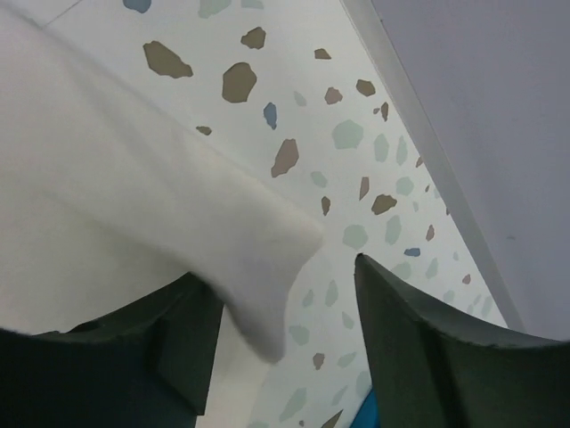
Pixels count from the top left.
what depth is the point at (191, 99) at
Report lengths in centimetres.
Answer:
14.5
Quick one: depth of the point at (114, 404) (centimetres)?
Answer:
6.2
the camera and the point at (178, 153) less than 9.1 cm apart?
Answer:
No
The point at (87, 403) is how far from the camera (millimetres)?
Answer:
56
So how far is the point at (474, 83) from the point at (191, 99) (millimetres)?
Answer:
149
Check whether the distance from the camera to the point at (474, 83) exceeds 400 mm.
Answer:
No
